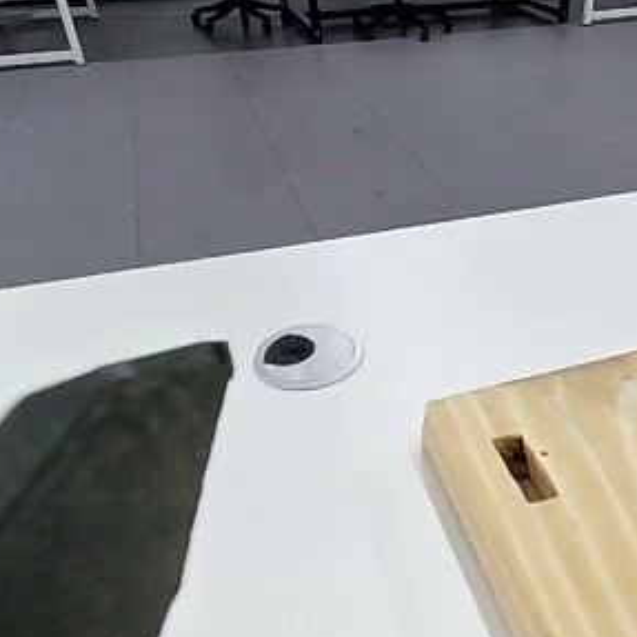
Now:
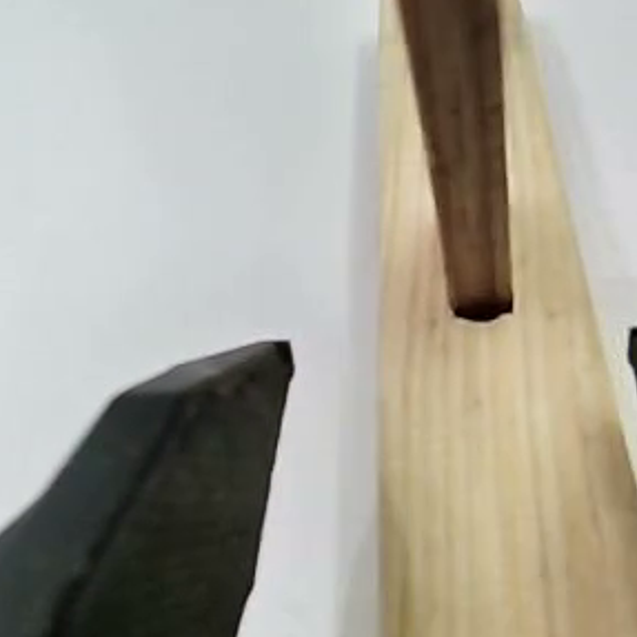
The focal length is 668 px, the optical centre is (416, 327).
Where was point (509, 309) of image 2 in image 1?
out of view
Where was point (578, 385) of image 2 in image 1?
out of view
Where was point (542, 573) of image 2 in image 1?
out of view
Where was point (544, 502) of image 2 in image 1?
out of view
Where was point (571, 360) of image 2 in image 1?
out of view
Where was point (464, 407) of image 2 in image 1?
out of view
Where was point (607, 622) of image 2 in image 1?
out of view
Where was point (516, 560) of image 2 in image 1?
out of view
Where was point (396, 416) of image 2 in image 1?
out of view
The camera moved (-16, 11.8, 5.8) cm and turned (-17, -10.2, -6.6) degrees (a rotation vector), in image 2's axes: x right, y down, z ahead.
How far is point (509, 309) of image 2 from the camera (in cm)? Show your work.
Same point in image 1: out of view, so can't triangulate
Estimated depth: about 11.4 cm
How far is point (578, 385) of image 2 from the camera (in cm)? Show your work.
Same point in image 1: out of view, so can't triangulate
Estimated depth: about 10.6 cm
